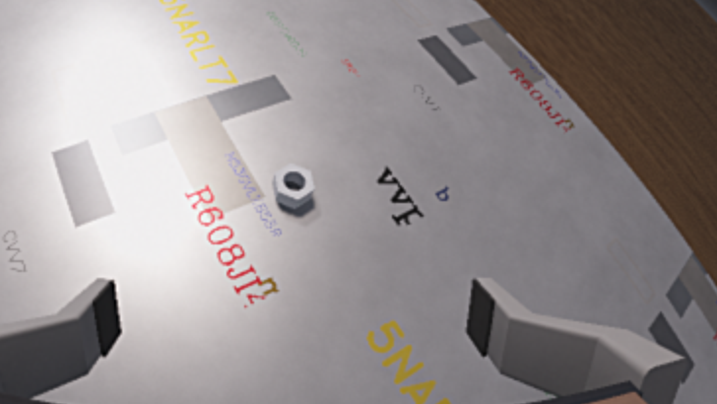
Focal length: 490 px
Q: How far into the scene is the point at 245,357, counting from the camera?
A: 10.8 inches
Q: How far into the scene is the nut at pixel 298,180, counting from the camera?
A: 13.5 inches
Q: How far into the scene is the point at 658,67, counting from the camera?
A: 89.9 inches
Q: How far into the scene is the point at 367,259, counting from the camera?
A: 13.1 inches
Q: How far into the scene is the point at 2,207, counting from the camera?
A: 10.5 inches
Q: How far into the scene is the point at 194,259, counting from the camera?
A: 11.7 inches
